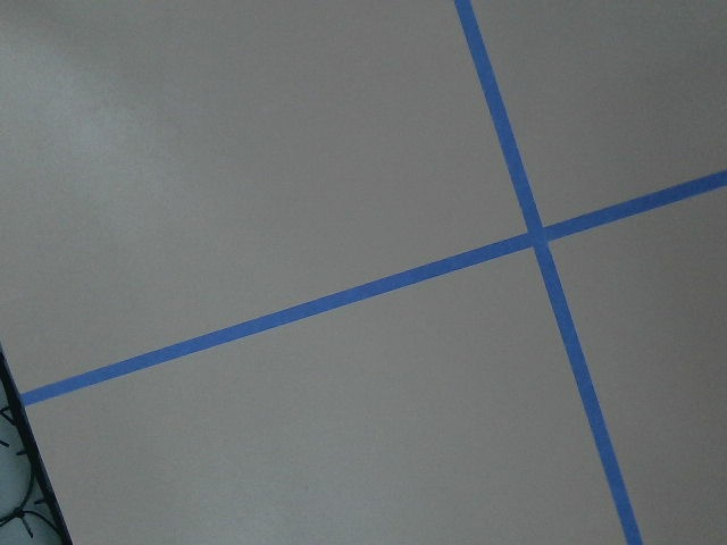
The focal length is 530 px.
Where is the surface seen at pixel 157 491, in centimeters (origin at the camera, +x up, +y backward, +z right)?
(-16.2, -39.3, -15.4)

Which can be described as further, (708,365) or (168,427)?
(168,427)

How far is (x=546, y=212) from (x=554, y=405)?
0.131 meters

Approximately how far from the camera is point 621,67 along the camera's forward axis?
0.338 meters

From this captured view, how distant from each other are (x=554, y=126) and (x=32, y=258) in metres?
0.381

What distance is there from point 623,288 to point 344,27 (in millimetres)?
254

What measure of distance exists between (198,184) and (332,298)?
12.4cm

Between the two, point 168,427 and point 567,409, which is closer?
point 567,409

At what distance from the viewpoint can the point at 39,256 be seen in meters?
0.387

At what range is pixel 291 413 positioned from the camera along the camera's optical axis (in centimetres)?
37.9

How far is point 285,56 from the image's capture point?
358 mm

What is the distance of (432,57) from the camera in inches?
13.75

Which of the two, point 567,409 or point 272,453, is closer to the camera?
point 567,409

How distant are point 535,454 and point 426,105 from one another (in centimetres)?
25.0

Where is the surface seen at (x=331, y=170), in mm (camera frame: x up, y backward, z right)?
(71, -362, -22)

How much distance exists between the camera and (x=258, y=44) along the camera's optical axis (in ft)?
1.180

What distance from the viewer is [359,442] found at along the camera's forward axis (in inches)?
14.78

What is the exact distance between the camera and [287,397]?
378 millimetres

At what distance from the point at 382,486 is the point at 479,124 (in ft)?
0.855

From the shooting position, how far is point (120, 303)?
15.11 inches

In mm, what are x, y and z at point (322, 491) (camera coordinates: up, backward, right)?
(-156, -381, -30)
